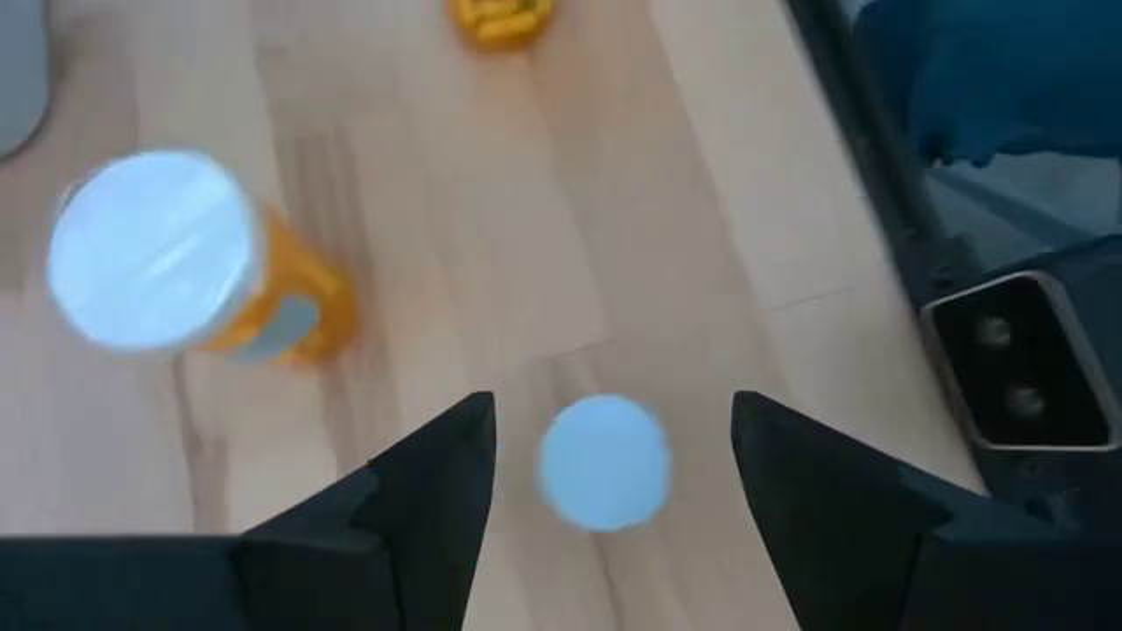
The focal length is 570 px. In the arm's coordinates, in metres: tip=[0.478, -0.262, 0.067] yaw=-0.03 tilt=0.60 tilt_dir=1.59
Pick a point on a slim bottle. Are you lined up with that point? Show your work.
Slim bottle: at (602, 460)
Where the gripper would land if it went straight down: (616, 421)
Offset right in the image ≈ -0.003 m
Offset up in the image ≈ -0.008 m
Image right, in the arm's axes = (cos(yaw), sin(yaw)) = (cos(-0.03), sin(-0.03)) = (1.000, -0.030)
Image up, in the arm's axes = (-sin(yaw), cos(yaw)) = (0.030, 1.000)
Move = offset right × image right + offset up × image up = -0.003 × (1.000, -0.030) + (-0.008) × (0.030, 1.000) = (-0.003, -0.008) m
Goal = tip + move = (0.478, -0.262) + (-0.003, -0.008) = (0.475, -0.270) m
Length of the move = √((-0.003)² + (-0.008)²) = 0.009 m
Lined up (within 0.02 m)? 0.009 < 0.02, so yes
